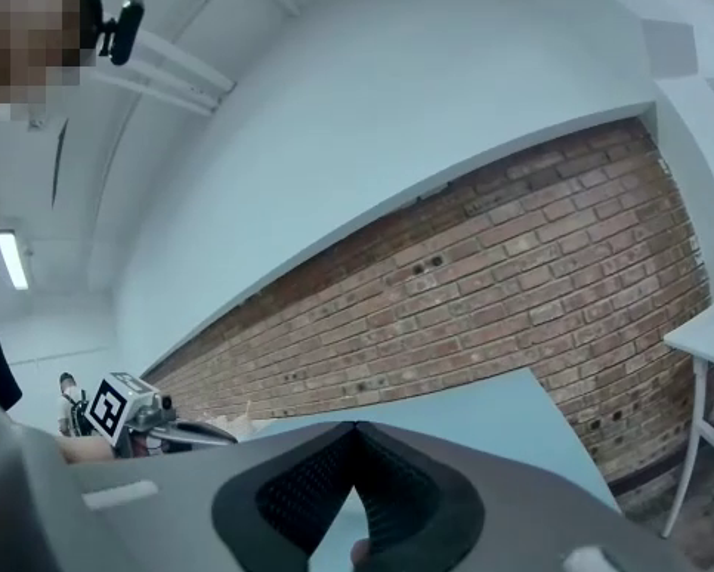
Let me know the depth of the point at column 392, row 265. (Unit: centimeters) ~80.7 cm
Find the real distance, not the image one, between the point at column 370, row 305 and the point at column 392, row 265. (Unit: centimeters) ~17.0 cm
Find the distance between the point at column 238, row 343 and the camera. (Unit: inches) ~47.0 in
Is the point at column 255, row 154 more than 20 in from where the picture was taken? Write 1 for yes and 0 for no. 1
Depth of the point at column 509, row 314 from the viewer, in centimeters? ~63.2 cm
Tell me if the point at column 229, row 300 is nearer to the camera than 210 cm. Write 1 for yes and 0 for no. 1
